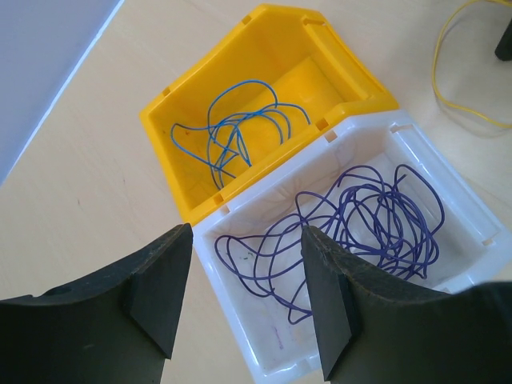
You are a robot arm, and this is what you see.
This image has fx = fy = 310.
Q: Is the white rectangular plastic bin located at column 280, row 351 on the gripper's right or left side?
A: right
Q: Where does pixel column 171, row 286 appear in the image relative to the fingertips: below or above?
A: below
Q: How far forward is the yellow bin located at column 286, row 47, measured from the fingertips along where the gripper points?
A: 19.8 cm
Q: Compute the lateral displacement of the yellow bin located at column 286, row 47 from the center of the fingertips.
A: right: 3.2 cm
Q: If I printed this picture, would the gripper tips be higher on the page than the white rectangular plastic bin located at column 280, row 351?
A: yes
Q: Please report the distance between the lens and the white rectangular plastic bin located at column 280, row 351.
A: 21.3 cm
